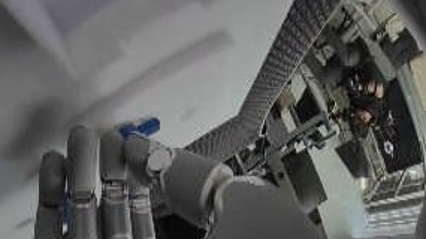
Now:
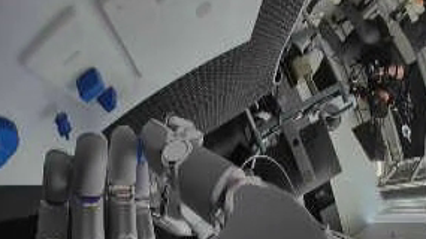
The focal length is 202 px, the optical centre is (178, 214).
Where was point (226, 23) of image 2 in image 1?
[214, 111]
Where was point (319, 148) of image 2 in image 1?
[304, 179]
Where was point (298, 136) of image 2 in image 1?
[283, 169]
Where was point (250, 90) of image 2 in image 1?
[236, 145]
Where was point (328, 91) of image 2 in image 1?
[311, 122]
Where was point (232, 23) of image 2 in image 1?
[220, 109]
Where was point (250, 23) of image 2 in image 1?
[239, 102]
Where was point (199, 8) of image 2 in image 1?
[185, 109]
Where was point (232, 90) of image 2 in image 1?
[218, 151]
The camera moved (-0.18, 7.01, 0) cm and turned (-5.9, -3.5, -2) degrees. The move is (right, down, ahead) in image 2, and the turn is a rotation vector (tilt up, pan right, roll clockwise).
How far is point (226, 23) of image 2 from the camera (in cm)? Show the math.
Same point in image 1: (214, 111)
Lens distortion: too large to triangulate
Depth by eye ~ 18.8 cm
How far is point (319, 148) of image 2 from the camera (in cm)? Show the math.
Same point in image 1: (304, 179)
Lens distortion: too large to triangulate
Depth by eye ~ 113.8 cm
